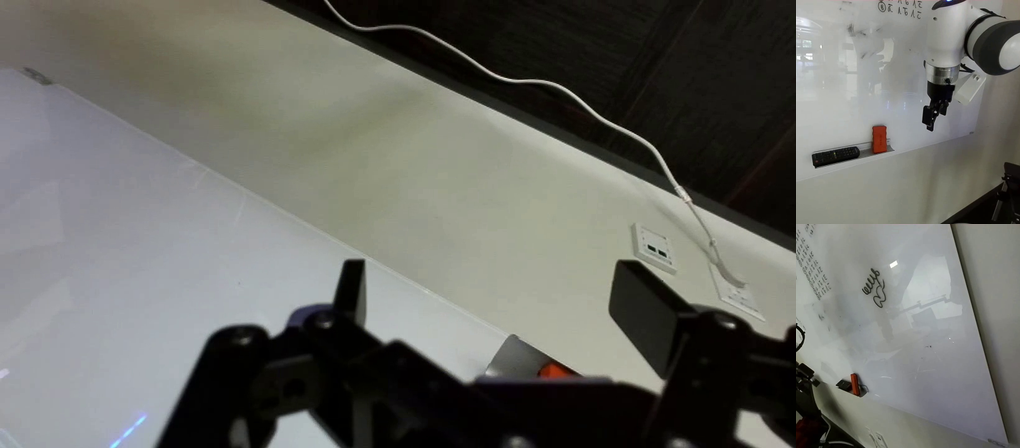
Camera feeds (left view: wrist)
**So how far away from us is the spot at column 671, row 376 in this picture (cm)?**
It's roughly 8.9 cm from the lens.

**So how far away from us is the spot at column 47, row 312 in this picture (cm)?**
It's roughly 35.1 cm from the lens.

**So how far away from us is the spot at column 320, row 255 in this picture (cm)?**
It's roughly 50.6 cm from the lens.

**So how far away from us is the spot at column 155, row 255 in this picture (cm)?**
It's roughly 42.7 cm from the lens.

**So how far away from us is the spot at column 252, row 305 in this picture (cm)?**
It's roughly 42.5 cm from the lens.

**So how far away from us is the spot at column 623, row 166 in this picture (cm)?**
It's roughly 106.8 cm from the lens.

